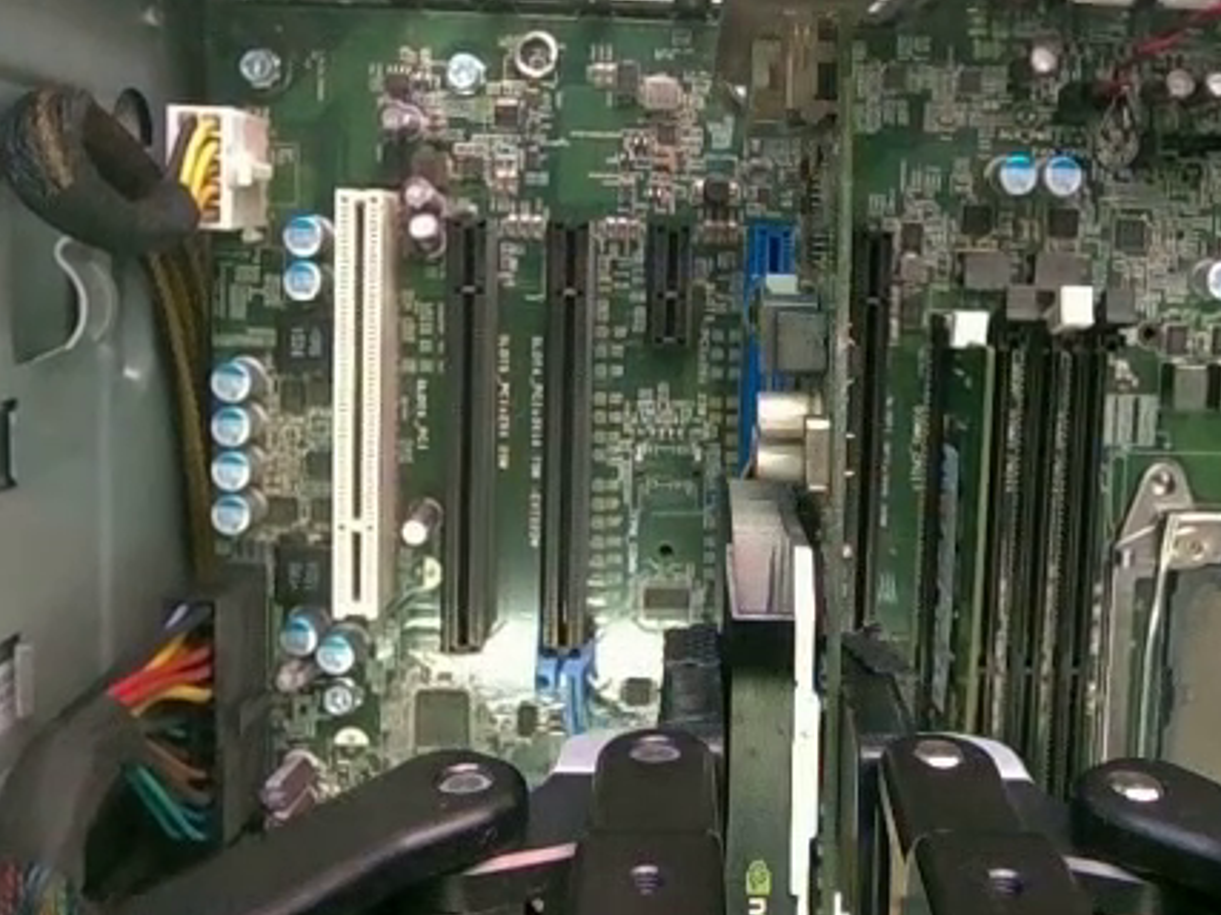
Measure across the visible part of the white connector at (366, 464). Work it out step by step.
True size ≈ 8.5 cm
Opposite edges: (366, 190), (366, 619)
Apparent size = 619 - 190 = 429 px
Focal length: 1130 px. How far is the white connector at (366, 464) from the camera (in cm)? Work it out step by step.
Distance = focal length × true size / apparent size = 1130 × 8.5 / 429 = 22.4 cm
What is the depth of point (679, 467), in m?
0.24
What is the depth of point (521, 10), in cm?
23.2
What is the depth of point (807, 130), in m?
0.24
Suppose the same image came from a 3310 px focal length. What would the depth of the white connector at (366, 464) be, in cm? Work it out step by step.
Distance = focal length × true size / apparent size = 3310 × 8.5 / 429 = 65.6 cm
